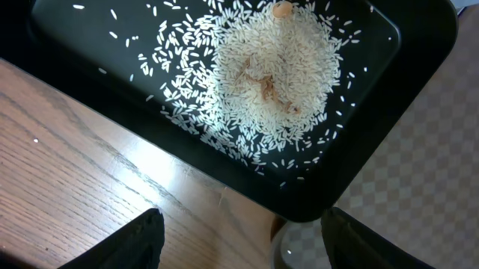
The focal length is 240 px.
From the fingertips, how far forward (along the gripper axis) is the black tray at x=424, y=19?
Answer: approximately 12.5 cm
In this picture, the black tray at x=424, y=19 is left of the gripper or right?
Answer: right
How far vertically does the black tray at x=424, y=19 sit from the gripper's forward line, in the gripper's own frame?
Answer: 7.1 cm up
